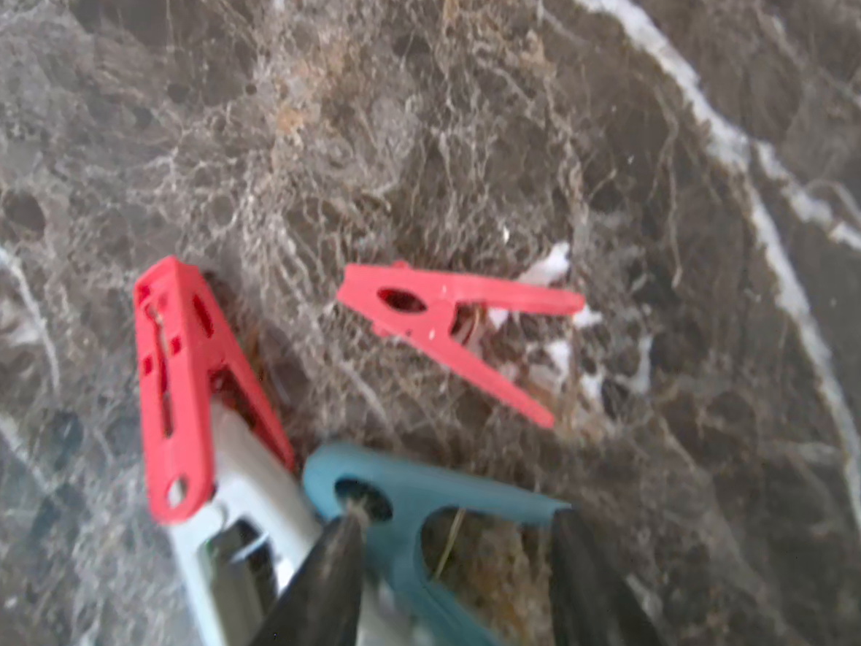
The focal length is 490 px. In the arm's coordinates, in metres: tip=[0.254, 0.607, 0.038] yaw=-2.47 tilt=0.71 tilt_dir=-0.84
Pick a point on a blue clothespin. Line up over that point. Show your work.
Blue clothespin: pixel (418, 490)
Where the gripper would land: (457, 513)
Gap right in the picture ≈ -0.008 m
Gap up in the picture ≈ 0.006 m
Picture right, in the arm's axes = (cos(yaw), sin(yaw)) = (cos(-2.47), sin(-2.47)) = (-0.783, -0.622)
Picture up, in the arm's axes = (-sin(yaw), cos(yaw)) = (0.622, -0.783)
Move = gap right × picture right + gap up × picture up = -0.008 × (-0.783, -0.622) + 0.006 × (0.622, -0.783) = (0.010, 0.000) m
Target = tip + move = (0.254, 0.607) + (0.010, 0.000) = (0.264, 0.607) m
Distance to move = √(0.010² + 0.000²) = 0.010 m
Lined up before the move (within 0.02 m)? 0.010 < 0.02, so yes
